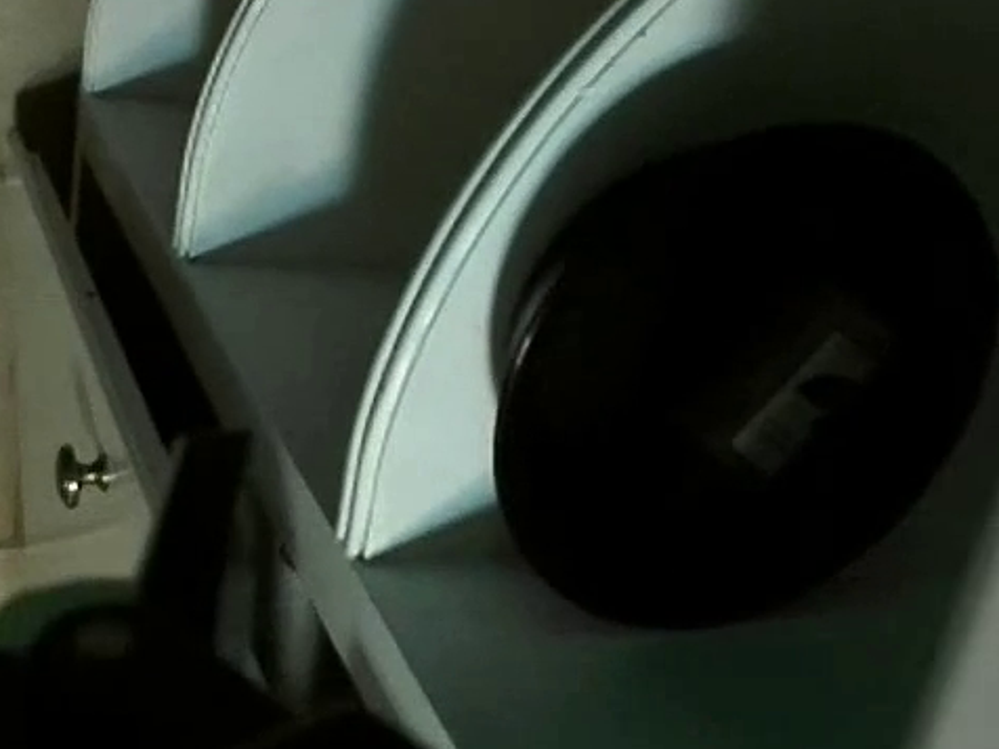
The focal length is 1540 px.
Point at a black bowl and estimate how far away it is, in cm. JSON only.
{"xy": [741, 376], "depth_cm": 51.1}
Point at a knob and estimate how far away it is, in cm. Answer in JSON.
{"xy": [82, 475], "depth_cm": 69.6}
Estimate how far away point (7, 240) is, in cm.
107.1
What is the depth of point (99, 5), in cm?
97.0
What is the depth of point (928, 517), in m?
0.565
